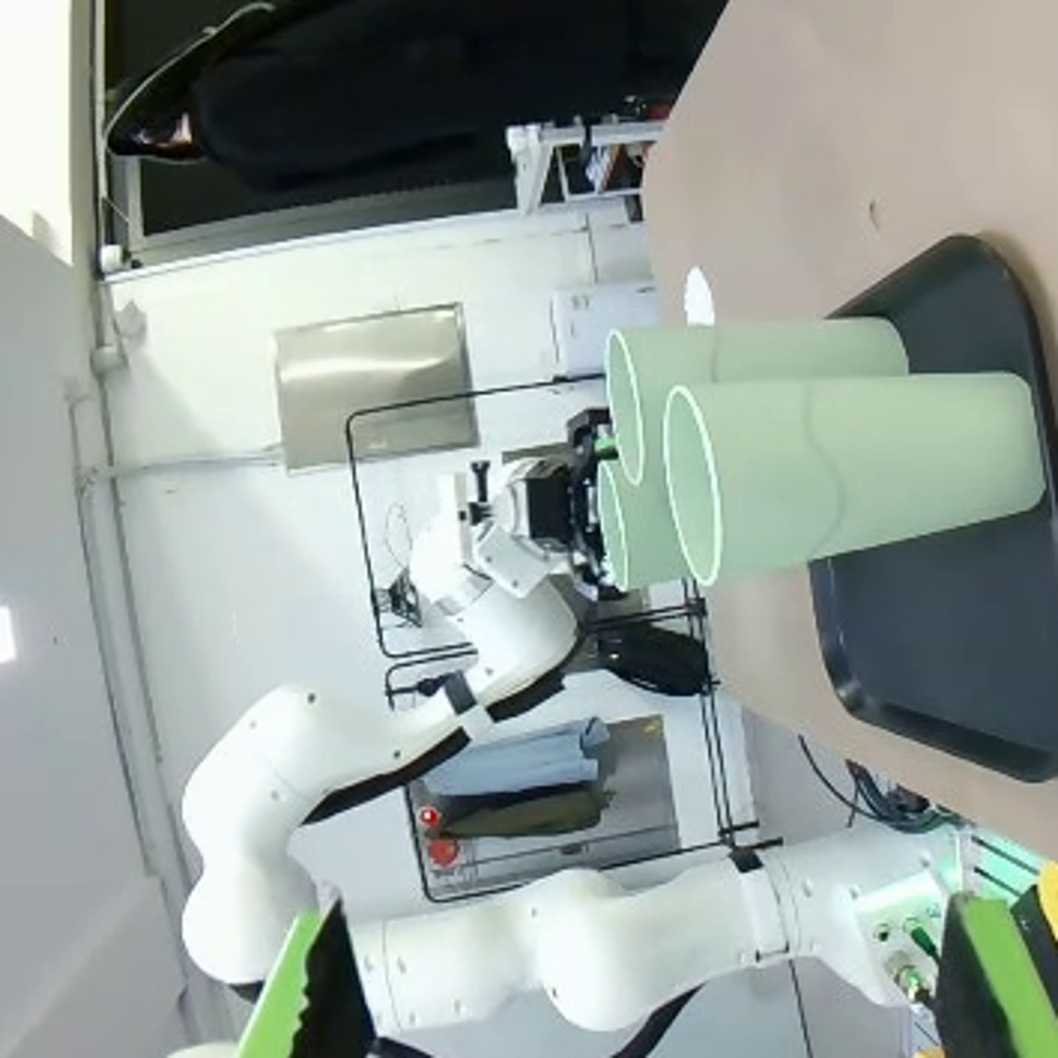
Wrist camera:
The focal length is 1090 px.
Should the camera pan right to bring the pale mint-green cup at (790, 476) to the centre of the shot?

yes

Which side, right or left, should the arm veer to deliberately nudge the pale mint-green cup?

right

